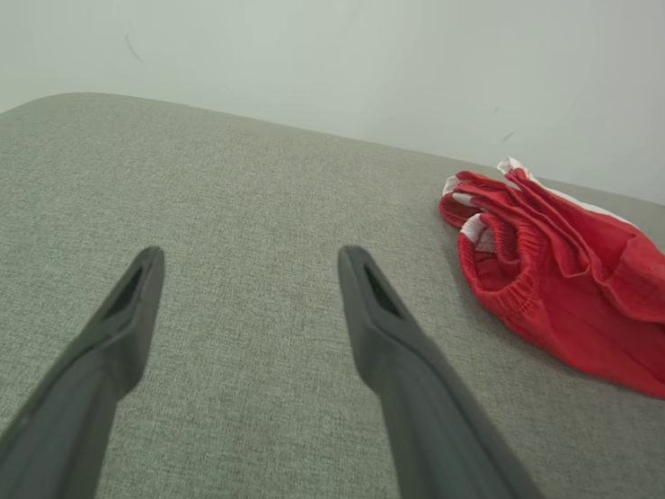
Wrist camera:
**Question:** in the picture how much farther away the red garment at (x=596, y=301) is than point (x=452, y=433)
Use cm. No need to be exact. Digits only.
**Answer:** 17

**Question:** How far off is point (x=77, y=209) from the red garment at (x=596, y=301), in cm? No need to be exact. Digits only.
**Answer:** 29

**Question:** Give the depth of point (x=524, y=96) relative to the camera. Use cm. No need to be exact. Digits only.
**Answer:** 62

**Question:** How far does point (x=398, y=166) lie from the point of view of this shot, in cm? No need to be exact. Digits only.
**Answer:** 41

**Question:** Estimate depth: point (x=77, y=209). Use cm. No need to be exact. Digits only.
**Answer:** 25

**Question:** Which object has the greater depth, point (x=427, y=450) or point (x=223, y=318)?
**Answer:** point (x=223, y=318)

